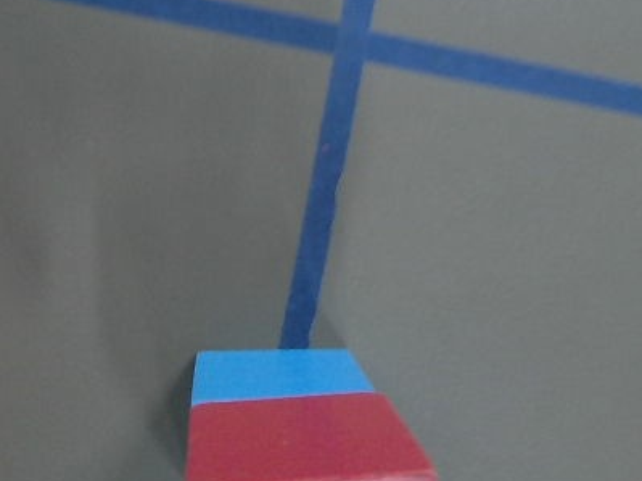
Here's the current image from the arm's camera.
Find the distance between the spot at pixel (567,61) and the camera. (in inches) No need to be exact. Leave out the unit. 10
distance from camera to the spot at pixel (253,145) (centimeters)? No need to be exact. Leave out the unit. 23
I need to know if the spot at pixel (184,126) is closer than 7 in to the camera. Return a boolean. False
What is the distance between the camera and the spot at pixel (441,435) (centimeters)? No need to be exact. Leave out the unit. 25
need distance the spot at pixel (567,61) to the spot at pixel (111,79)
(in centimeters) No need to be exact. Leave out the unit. 15
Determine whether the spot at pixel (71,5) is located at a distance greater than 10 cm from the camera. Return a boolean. True
